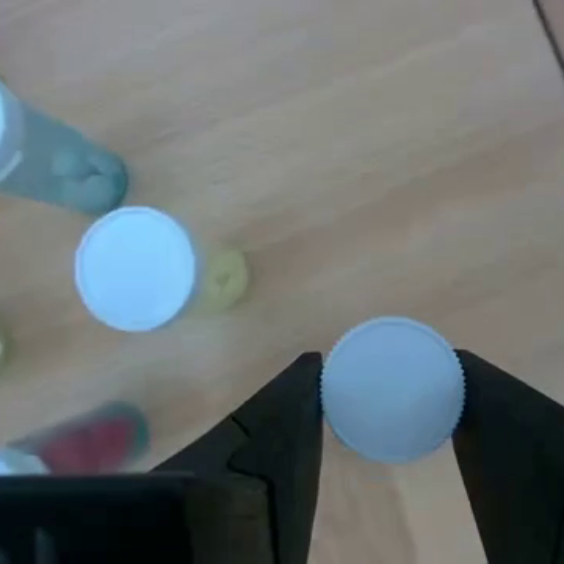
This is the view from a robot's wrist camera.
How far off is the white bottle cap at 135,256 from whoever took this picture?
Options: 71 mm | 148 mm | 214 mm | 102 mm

102 mm

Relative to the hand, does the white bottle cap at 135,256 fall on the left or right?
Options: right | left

left

